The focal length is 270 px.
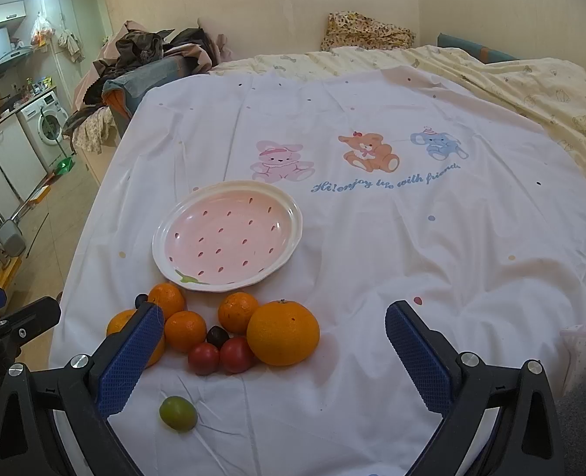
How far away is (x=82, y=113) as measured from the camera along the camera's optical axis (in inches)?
26.22

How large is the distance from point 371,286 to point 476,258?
0.483 ft

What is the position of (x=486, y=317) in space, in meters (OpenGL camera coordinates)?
(0.208, -0.086, -0.223)

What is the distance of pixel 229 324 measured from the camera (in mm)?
243

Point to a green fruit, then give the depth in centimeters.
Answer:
[177,413], 16.8 centimeters

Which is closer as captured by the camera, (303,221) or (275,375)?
(275,375)

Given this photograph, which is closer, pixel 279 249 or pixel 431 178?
pixel 279 249

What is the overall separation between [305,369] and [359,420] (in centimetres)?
6.6

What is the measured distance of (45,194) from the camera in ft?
5.139

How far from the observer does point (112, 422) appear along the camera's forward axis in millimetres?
166

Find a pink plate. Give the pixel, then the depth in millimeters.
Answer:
(286, 238), 339 millimeters

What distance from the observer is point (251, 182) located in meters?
0.400

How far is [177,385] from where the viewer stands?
205 millimetres

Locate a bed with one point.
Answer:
(547, 90)

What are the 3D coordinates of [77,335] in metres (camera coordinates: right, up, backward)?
(-0.252, -0.120, -0.226)

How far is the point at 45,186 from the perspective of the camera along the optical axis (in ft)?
5.258

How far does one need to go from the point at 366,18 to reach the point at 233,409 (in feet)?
6.256

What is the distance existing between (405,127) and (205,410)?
0.611m

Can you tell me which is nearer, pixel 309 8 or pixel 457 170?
pixel 457 170

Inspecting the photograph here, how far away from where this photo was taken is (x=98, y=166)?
0.823 metres
